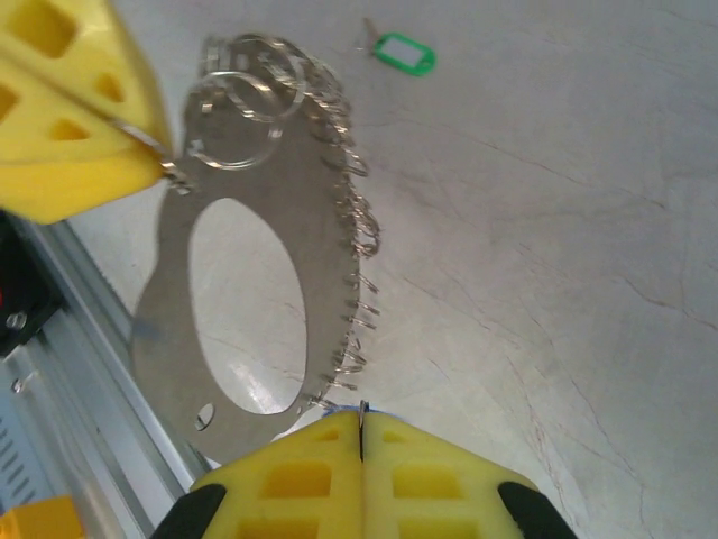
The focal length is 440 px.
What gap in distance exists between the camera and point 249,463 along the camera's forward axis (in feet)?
0.230

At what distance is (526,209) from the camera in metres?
0.257

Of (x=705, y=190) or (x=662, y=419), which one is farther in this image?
(x=705, y=190)

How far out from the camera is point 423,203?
278 mm

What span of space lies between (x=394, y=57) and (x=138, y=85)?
259mm

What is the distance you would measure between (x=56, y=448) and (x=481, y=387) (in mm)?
296

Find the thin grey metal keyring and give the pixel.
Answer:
(156,326)

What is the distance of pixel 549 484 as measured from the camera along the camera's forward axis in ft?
0.717

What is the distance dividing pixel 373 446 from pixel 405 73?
11.34 inches

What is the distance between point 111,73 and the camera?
8.7 cm

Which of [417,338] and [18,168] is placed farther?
[417,338]

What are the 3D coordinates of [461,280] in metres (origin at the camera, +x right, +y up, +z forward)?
(0.063, -0.005, 0.258)

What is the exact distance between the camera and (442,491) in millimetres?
72

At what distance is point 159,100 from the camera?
99mm

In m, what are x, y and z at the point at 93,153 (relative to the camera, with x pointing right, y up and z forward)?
(-0.051, 0.023, 0.085)

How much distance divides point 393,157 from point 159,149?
0.217m

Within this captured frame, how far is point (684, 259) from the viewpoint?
0.227m

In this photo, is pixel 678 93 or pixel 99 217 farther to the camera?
pixel 99 217
